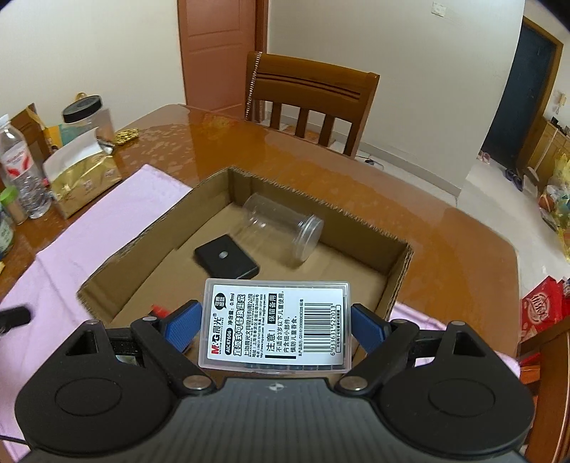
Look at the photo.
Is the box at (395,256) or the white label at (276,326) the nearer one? the white label
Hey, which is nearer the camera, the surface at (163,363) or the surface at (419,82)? the surface at (163,363)
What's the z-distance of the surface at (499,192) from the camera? approx. 185.5 cm
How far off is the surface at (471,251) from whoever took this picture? approx. 35.9 cm
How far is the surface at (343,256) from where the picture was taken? approx. 32.5 cm
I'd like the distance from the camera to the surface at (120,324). approx. 25.3 cm
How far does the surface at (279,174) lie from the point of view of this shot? approx. 44.8 cm
